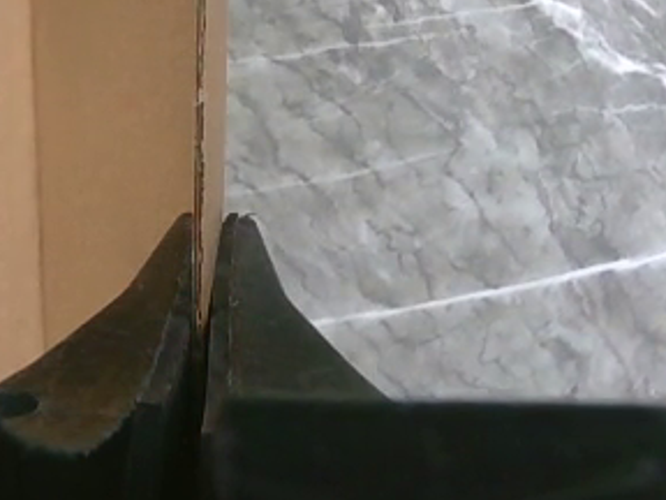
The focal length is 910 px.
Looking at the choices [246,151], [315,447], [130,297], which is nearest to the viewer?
[315,447]

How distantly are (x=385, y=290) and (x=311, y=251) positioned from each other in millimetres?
25

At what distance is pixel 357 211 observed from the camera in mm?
252

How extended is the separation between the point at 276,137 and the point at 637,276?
4.71 inches

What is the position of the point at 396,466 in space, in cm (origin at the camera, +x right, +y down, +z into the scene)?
(0.2, 0.8, 3.4)

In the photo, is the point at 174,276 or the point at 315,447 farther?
the point at 174,276

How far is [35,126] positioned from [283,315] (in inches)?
5.44

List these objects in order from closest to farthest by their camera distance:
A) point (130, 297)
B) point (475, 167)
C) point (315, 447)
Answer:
point (315, 447) → point (130, 297) → point (475, 167)

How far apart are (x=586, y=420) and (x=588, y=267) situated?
0.824 ft

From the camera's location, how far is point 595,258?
278 mm

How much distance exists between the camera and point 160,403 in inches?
3.01

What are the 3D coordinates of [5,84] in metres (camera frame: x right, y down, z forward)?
(-0.080, -0.040, 0.212)

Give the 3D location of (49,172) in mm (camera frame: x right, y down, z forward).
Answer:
(-69, -19, 217)

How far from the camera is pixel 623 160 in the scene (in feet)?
0.897

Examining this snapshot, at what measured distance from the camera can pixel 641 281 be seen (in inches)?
11.20

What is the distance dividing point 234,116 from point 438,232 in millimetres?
67

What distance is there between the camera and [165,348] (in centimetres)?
9.1

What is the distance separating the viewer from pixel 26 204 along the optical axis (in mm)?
220

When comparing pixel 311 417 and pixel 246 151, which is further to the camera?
pixel 246 151

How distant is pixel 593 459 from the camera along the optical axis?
35 mm

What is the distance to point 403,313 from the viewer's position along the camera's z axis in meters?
0.263

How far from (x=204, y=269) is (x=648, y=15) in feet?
0.644
